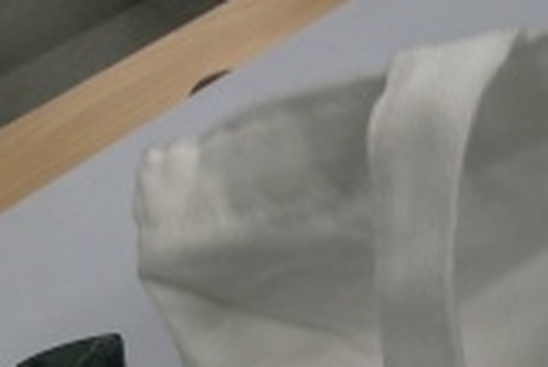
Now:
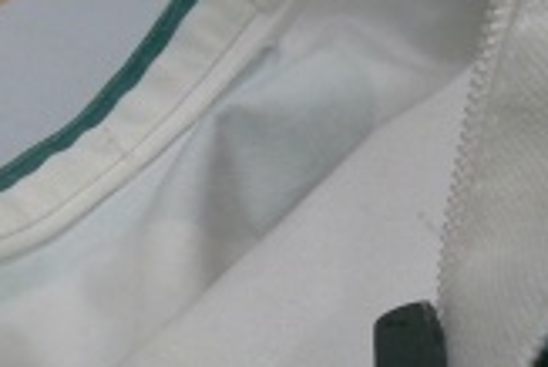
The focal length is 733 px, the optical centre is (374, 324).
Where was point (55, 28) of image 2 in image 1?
out of view
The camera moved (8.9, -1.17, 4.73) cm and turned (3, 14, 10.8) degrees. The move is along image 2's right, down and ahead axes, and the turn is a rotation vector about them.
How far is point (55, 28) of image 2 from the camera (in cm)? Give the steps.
Match in image 1: out of view, so can't triangulate
Depth ≈ 43.3 cm
